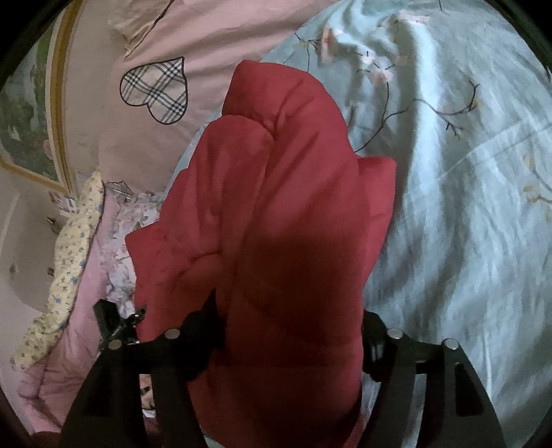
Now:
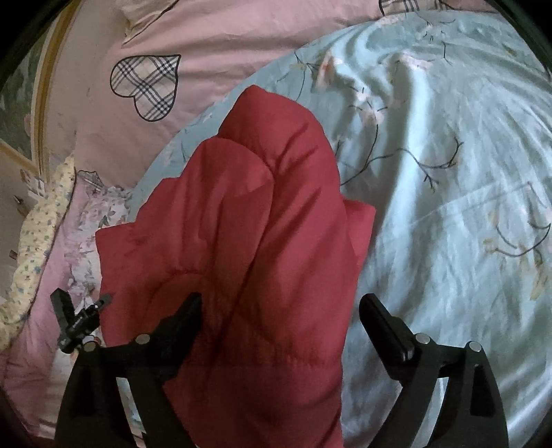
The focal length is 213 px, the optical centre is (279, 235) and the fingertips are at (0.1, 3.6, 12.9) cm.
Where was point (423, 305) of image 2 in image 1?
[465, 271]
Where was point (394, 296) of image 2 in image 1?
[430, 263]
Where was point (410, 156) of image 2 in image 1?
[427, 105]
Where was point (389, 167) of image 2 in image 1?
[406, 121]
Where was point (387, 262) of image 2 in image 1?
[418, 223]
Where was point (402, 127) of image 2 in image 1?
[413, 79]
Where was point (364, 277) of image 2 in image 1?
[394, 244]
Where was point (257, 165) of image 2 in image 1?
[256, 129]
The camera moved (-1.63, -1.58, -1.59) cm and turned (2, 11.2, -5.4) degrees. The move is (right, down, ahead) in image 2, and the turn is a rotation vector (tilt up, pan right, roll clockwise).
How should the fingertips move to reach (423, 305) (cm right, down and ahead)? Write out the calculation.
In image 1: (465, 271)
Lens distortion: too large to triangulate
Depth by eye ≈ 11.2 cm
Right of the camera ≈ 9.5 cm
Down from the camera ≈ 4.6 cm
From the fingertips = (right, down, depth) − fingertips = (9.5, 4.6, 11.2) − (0.1, 3.6, 12.9) = (9.4, 1.0, -1.7) cm
Between the fingers? no
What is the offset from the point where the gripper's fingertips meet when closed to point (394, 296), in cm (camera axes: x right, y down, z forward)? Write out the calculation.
In image 1: (430, 263)
Lens distortion: too large to triangulate
Depth by eye ≈ 12.8 cm
Right of the camera ≈ 8.0 cm
Down from the camera ≈ 4.2 cm
From the fingertips = (right, down, depth) − fingertips = (8.0, 4.2, 12.8) − (0.1, 3.6, 12.9) = (7.9, 0.6, -0.1) cm
Between the fingers? no
